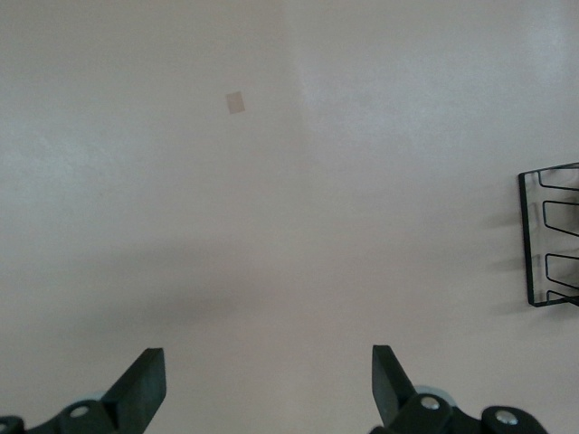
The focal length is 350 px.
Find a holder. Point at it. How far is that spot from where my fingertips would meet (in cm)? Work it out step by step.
Where the fingertips would meet: pixel (270, 353), depth: about 16.4 cm
Holder: pixel (546, 235), depth: about 57.1 cm
Ahead = object depth - fingertip depth = 57.1 - 16.4 = 40.7 cm
Right of the fingertips: about 42.9 cm
Down from the fingertips: about -3.8 cm
Total distance = sqrt(ahead^2 + right^2 + down^2) = sqrt(40.7^2 + 42.9^2 + (-3.8)^2) = 59.3 cm
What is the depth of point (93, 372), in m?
0.587
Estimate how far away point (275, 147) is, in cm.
54.1
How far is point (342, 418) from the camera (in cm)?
61.1
